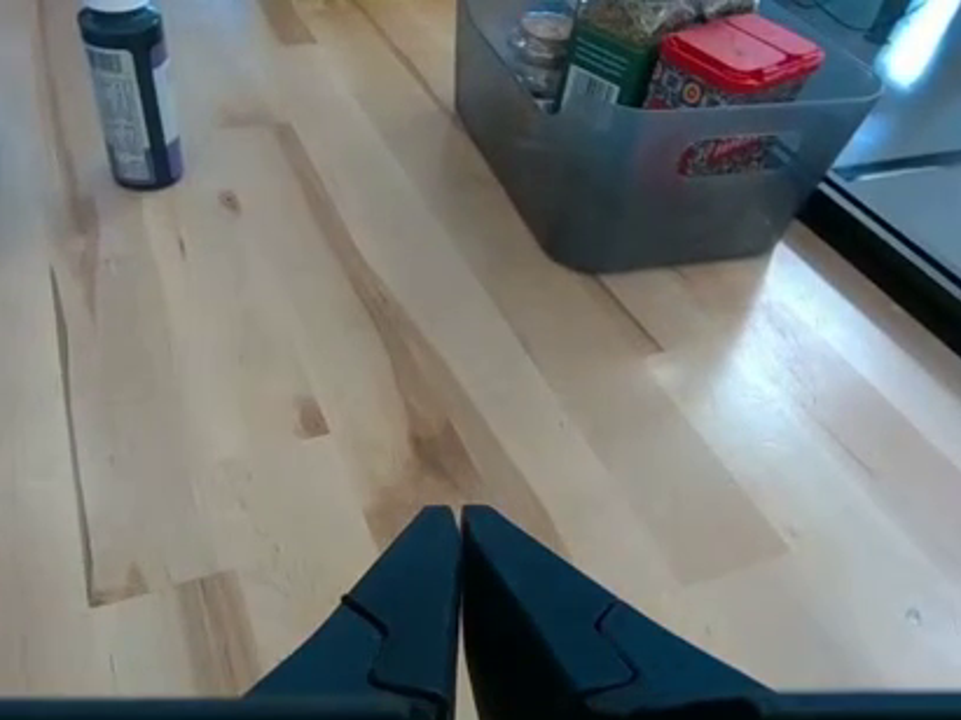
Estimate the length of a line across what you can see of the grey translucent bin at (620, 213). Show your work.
Actual size ≈ 18.2 cm
Edges: (470, 134), (846, 138)
Size in pixels = √((846 - 470)² + (138 - 134)²) = 376 px
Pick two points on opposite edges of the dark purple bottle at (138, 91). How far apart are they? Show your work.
Actual size ≈ 3.2 cm
Edges: (97, 98), (168, 87)
Size in pixels = √((168 - 97)² + (98 - 87)²) = 72 px
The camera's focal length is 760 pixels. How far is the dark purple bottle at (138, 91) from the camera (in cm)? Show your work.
Distance from the camera = focal length × actual size / size in pixels = 760 × 3.2 / 72 = 33.8 cm
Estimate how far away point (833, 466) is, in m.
0.28
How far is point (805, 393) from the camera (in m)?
0.31
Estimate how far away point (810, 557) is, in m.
0.25
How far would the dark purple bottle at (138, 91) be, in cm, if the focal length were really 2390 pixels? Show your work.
Distance from the camera = focal length × actual size / size in pixels = 2390 × 3.2 / 72 = 106.2 cm
